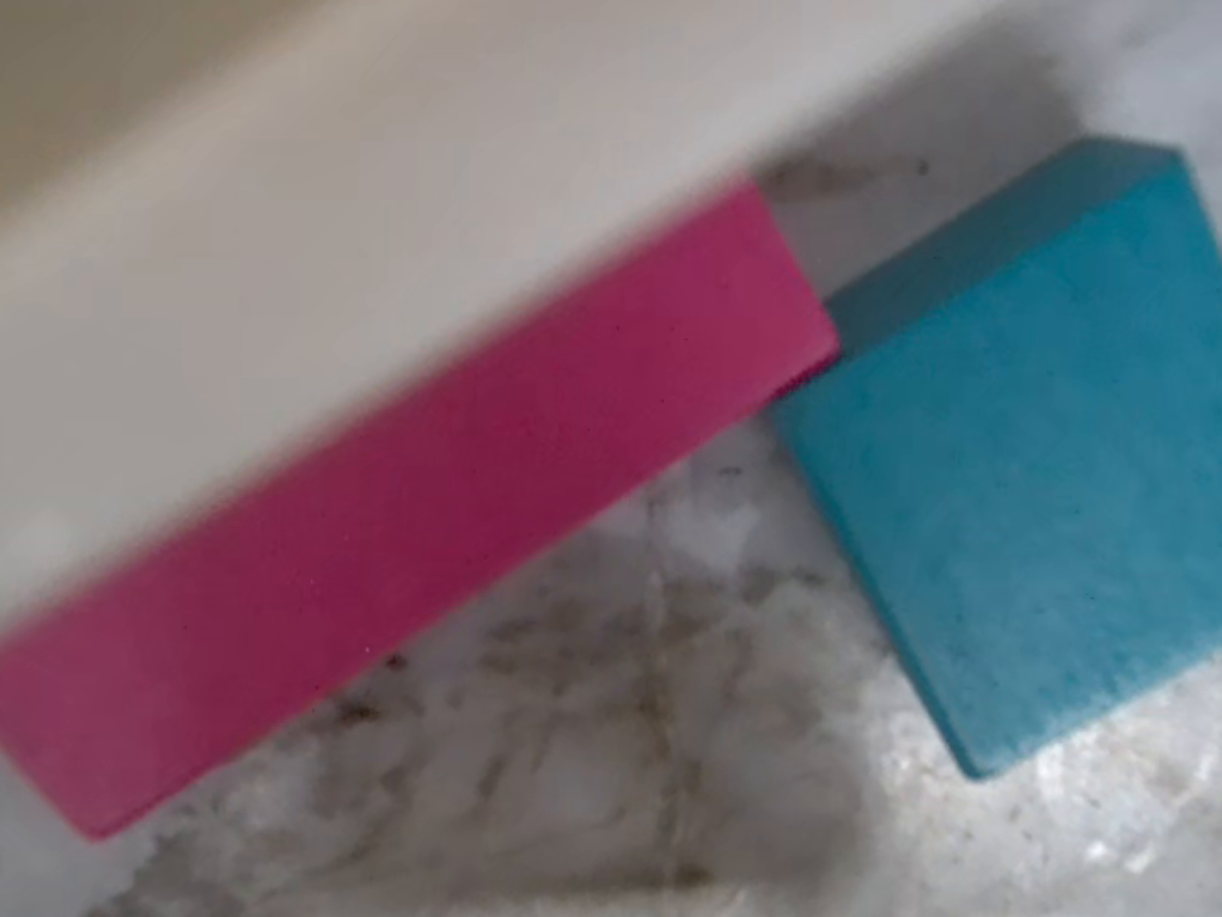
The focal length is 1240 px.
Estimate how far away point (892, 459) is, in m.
0.077
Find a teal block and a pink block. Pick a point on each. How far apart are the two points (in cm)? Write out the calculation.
Teal block: at (1043, 446), depth ≈ 7.7 cm
Pink block: at (267, 599), depth ≈ 7.8 cm
Offset across the image ≈ 4.9 cm
Depth offset = 7.8 − 7.7 = 0.1 cm
Distance = √(offset across the image² + depth offset²) = √(4.9² + 0.1²) = 4.9 cm
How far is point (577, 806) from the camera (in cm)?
10.1
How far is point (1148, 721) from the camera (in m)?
0.101
